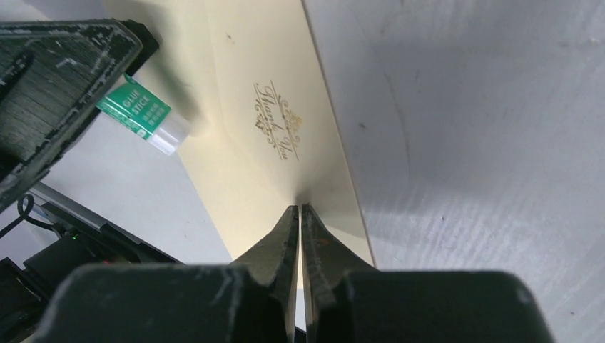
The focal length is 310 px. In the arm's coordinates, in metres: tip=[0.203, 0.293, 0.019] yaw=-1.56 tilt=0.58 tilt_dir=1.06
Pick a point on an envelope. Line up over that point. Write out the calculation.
Envelope: at (234, 68)
Where the gripper would land: (305, 205)
Offset right in the image ≈ -0.034 m
Offset up in the image ≈ 0.062 m
Image right, in the arm's axes = (cos(yaw), sin(yaw)) = (cos(-1.56), sin(-1.56)) = (0.011, -1.000)
Image up, in the arm's axes = (-sin(yaw), cos(yaw)) = (1.000, 0.011)
Move = offset right × image right + offset up × image up = -0.034 × (0.011, -1.000) + 0.062 × (1.000, 0.011) = (0.062, 0.035) m
Goal = tip + move = (0.203, 0.293) + (0.062, 0.035) = (0.265, 0.328) m
Distance to move = √(0.062² + 0.035²) = 0.071 m
Already lined up (within 0.02 m)? 0.071 ≥ 0.02, so no
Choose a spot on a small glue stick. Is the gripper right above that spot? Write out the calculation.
Small glue stick: at (131, 105)
Where the gripper would land: (305, 205)
Offset right in the image ≈ -0.071 m
Offset up in the image ≈ 0.048 m
Image right, in the arm's axes = (cos(yaw), sin(yaw)) = (cos(-1.56), sin(-1.56)) = (0.011, -1.000)
Image up, in the arm's axes = (-sin(yaw), cos(yaw)) = (1.000, 0.011)
Move = offset right × image right + offset up × image up = -0.071 × (0.011, -1.000) + 0.048 × (1.000, 0.011) = (0.047, 0.072) m
Goal = tip + move = (0.203, 0.293) + (0.047, 0.072) = (0.250, 0.365) m
Distance to move = √(0.047² + 0.072²) = 0.086 m
Lined up (within 0.02 m)? 0.086 ≥ 0.02, so no
